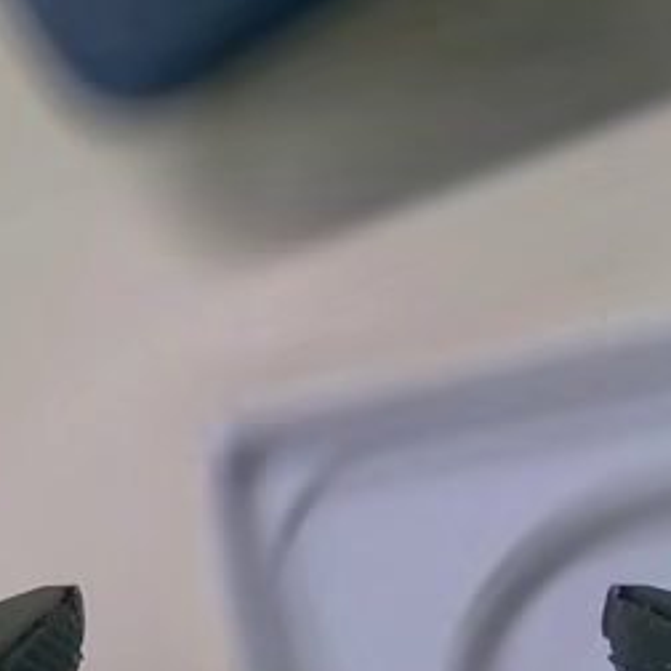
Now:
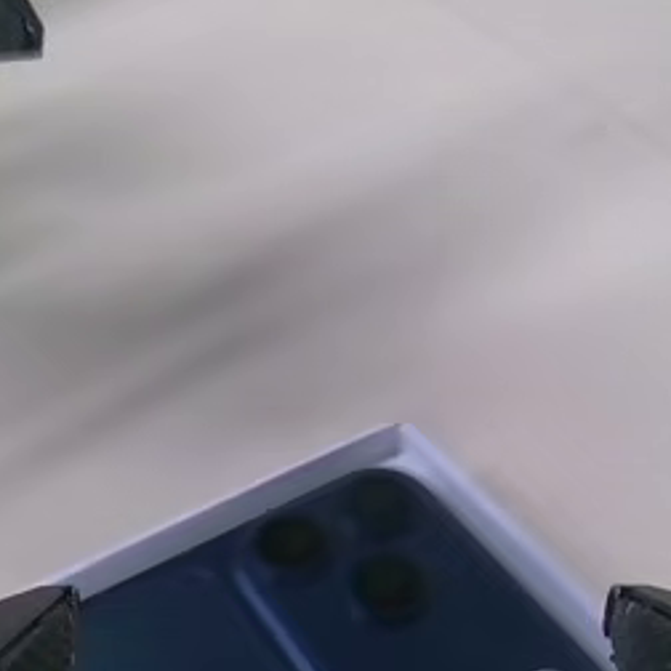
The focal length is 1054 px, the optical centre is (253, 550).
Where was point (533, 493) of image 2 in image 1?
out of view
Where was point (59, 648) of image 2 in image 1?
on the gripper
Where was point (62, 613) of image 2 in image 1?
on the gripper
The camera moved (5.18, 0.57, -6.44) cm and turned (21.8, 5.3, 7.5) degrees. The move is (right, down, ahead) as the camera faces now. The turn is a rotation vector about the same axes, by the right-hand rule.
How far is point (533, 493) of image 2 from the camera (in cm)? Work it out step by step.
In image 1: out of view, so can't triangulate
Depth by eye ≈ 22.9 cm
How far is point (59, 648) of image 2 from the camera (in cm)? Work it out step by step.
In image 1: it moves with the camera, so can't triangulate
Depth by eye ≈ 9.3 cm
